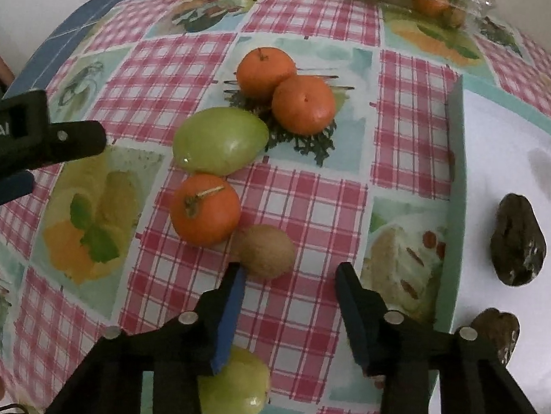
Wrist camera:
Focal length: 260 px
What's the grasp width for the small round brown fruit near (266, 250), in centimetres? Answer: about 2.5 cm
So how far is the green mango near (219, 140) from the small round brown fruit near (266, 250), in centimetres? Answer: about 5.7 cm
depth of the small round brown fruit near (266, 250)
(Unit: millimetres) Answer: about 111 mm
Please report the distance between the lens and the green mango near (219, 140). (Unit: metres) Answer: about 0.121 m
